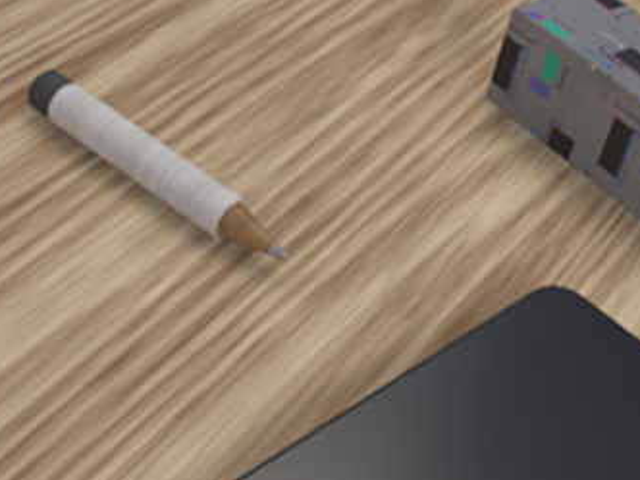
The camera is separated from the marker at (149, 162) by 413 millimetres.
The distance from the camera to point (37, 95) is 432 millimetres.
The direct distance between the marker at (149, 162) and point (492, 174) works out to 118 millimetres.
